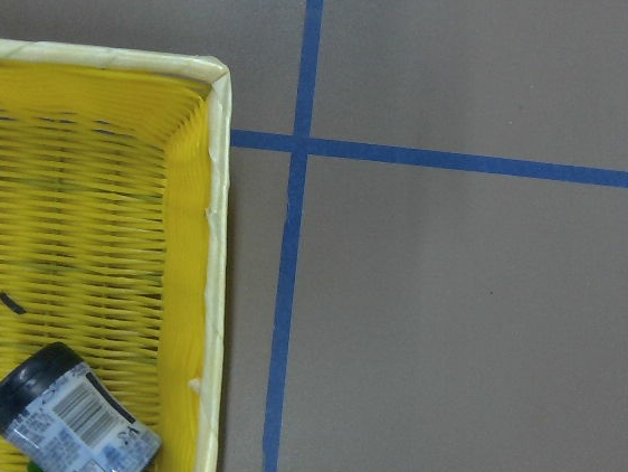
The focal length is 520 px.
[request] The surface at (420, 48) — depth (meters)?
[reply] 0.311 meters.
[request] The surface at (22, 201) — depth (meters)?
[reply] 0.286 meters.
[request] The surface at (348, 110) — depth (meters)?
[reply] 0.308 meters.
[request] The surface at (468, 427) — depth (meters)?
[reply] 0.319 meters.
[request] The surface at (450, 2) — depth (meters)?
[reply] 0.312 meters.
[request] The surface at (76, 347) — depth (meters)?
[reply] 0.287 meters.
